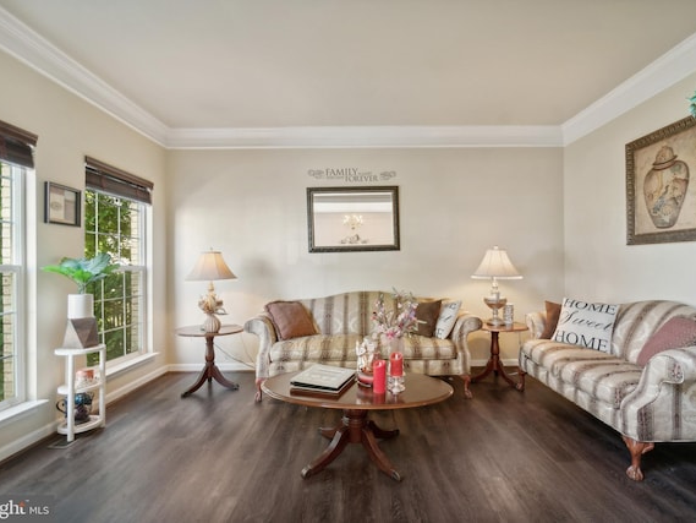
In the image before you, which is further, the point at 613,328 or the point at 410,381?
the point at 613,328

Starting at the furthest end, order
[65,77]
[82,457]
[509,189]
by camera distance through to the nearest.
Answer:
[509,189] → [65,77] → [82,457]

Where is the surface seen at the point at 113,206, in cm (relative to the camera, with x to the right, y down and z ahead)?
(-224, -53, 369)

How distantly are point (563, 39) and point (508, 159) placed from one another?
1.85 meters

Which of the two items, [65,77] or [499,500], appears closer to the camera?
[499,500]

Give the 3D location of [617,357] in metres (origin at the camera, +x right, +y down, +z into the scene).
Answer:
(2.08, 0.74, 2.85)

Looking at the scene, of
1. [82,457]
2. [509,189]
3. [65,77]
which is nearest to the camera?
[82,457]

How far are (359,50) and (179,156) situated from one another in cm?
263

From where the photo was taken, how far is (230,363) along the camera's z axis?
4354mm

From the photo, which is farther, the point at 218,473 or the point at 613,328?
the point at 613,328

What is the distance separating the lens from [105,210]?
3586 mm

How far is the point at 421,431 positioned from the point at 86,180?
332 cm

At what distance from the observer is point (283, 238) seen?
4341 mm

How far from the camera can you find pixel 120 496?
6.56 feet

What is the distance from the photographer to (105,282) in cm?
355

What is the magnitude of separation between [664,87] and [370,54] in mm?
2383

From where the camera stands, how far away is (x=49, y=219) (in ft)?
9.09

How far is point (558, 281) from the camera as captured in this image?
4312 mm

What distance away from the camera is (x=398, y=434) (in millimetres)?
2620

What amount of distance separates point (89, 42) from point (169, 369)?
320cm

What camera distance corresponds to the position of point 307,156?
4.34 m

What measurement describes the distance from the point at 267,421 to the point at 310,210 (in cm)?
230

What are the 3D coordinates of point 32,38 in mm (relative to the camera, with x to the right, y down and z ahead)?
(-2079, -1469, 2562)
